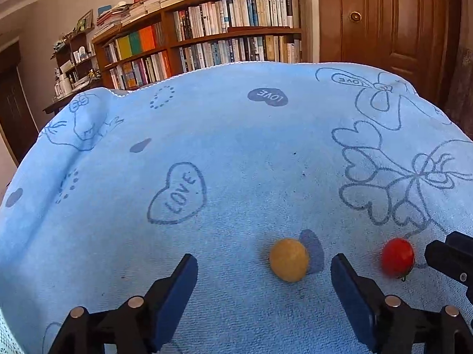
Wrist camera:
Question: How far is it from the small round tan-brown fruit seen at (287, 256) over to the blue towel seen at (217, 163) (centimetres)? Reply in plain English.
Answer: Roughly 13.4 cm.

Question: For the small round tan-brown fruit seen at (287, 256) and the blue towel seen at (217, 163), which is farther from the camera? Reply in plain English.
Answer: That's the blue towel.

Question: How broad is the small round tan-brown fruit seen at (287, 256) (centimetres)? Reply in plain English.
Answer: 2.5 cm wide.

